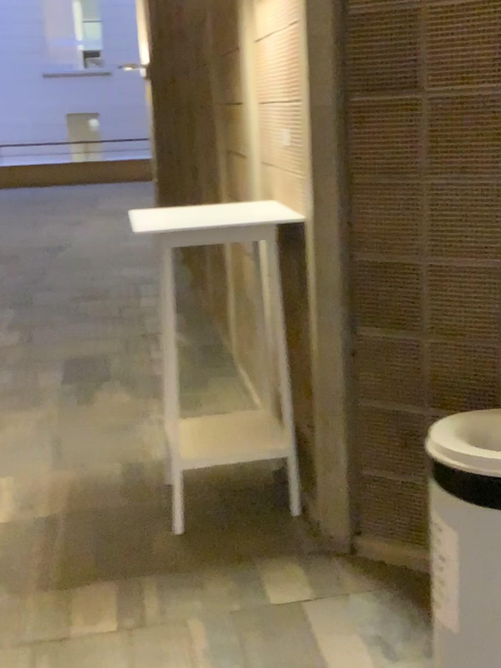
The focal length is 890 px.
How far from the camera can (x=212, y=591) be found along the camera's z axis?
2968mm

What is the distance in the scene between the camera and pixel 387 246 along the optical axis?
2.82 meters

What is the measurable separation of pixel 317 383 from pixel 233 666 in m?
0.97

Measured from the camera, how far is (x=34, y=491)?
3834 millimetres

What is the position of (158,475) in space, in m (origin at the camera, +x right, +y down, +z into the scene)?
(-0.40, 0.62, 3.92)

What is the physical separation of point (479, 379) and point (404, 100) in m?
0.89

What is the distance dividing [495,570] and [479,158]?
1.18m

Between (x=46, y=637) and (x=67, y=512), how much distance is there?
0.88 m

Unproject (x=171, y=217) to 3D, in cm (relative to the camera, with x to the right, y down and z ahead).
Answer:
(-28, -42, 320)

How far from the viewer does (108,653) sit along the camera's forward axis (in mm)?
2665

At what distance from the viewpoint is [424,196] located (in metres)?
2.72

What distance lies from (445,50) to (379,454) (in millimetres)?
1329

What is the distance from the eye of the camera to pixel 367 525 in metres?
3.13

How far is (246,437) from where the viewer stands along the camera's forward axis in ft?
12.3

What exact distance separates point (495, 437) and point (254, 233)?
1257 millimetres

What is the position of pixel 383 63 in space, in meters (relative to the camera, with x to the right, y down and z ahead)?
(0.40, -0.82, 2.68)

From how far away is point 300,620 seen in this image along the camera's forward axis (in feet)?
9.08

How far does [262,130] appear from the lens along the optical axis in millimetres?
3548
